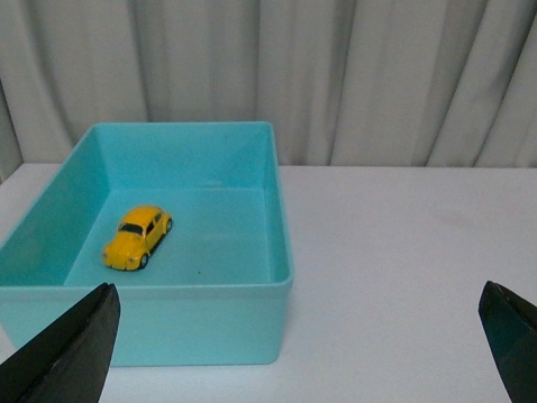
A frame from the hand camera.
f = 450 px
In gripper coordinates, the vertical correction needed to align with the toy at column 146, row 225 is 20.3 cm down.
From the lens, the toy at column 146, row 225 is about 48.5 cm away.
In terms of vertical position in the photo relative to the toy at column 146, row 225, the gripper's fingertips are further down.
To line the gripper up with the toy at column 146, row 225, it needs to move 12.2 cm left.
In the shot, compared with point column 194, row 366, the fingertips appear higher.
